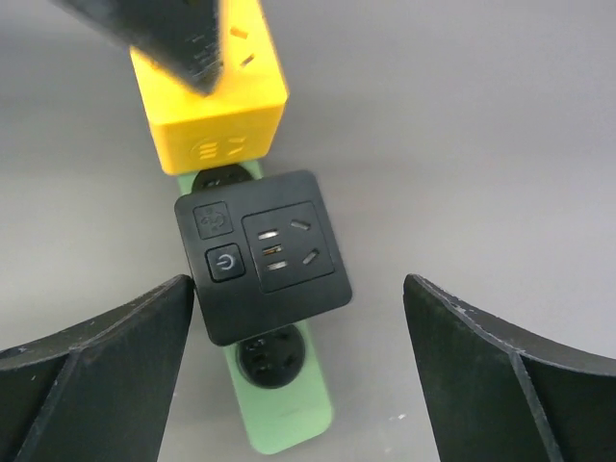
To land on the yellow cube plug at pixel column 212, row 107, should the green socket strip at pixel column 285, row 396 move up or down on screen?
Answer:
up
The green socket strip at pixel column 285, row 396 is the goal; which way does the black cube plug at pixel column 262, row 255 move relative to the camera: farther or closer?
Answer:
farther
Does the yellow cube plug at pixel column 212, row 107 have to shift right or left so it's in the horizontal middle of the photo?
Answer:
right
